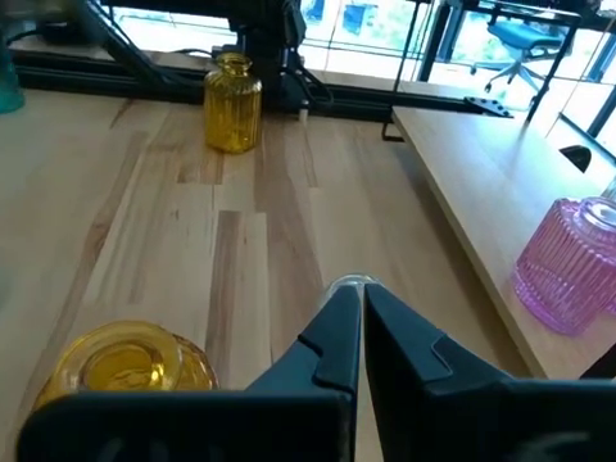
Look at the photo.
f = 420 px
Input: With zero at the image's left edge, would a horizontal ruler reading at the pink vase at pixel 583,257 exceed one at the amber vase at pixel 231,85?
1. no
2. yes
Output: 2
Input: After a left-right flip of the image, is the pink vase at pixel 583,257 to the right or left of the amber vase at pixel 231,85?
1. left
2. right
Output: 1
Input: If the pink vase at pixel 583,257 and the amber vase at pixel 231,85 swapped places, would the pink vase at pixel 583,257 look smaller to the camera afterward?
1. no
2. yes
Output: 2
